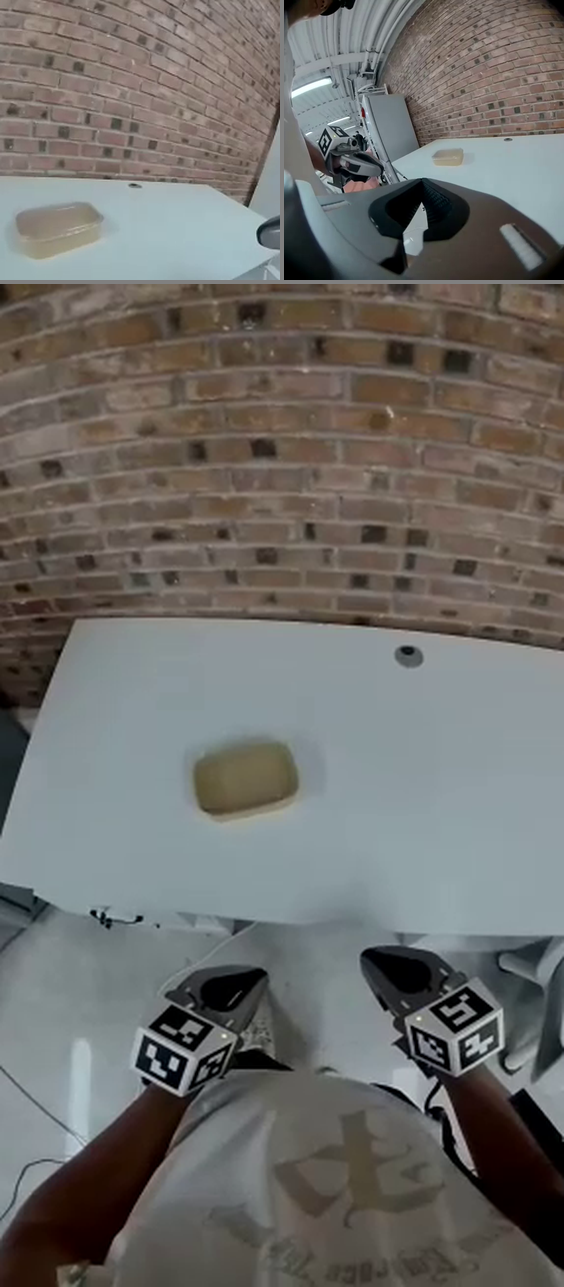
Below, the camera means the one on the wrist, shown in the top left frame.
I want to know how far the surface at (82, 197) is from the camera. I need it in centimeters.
About 56.6 cm.
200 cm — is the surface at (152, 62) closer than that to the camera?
yes
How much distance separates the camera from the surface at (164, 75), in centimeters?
Depth: 81.4 cm.
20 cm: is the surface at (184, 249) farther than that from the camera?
yes
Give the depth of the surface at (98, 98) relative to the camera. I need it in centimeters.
Looks like 73.5 cm.
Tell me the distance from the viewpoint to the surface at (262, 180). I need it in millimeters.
Roughly 1111 mm from the viewpoint.
